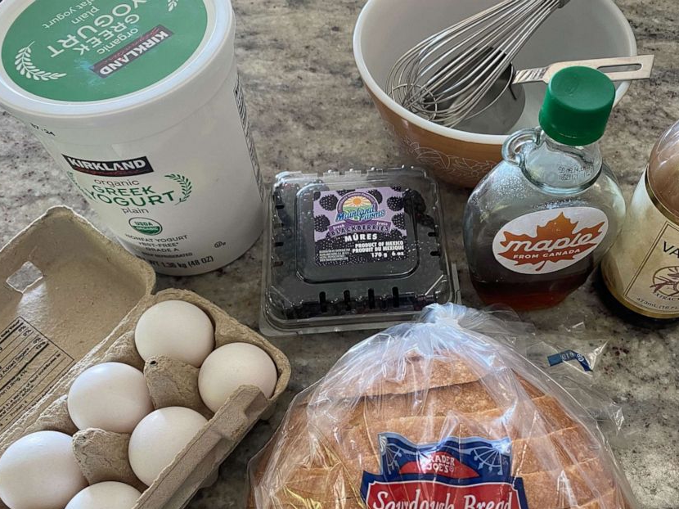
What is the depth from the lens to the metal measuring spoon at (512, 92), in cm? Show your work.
Edges: (458, 130), (648, 54)
True size across the view: about 23.4 cm
Apparent size = sqrt((648 - 458)^2 + (130 - 54)^2) = 205 px
Focal length: about 650 px
Distance from the camera = focal length * true size / apparent size = 650 * 23.4 / 205 = 74.2 cm
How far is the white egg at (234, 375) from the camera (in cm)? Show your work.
Edges: (198, 377), (278, 377)
True size across the view: about 6.7 cm
Apparent size = 278 - 198 = 80 px
Distance from the camera = focal length * true size / apparent size = 650 * 6.7 / 80 = 54.4 cm
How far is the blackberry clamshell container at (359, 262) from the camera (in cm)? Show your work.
Edges: (261, 282), (458, 280)
True size across the view: about 19.3 cm
Apparent size = sqrt((458 - 261)^2 + (282 - 280)^2) = 197 px
Distance from the camera = focal length * true size / apparent size = 650 * 19.3 / 197 = 63.7 cm
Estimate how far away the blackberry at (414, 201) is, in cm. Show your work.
Edges: (414, 189), (414, 213)
True size across the view: about 2.4 cm
Apparent size = 213 - 189 = 24 px
Distance from the camera = focal length * true size / apparent size = 650 * 2.4 / 24 = 65.0 cm
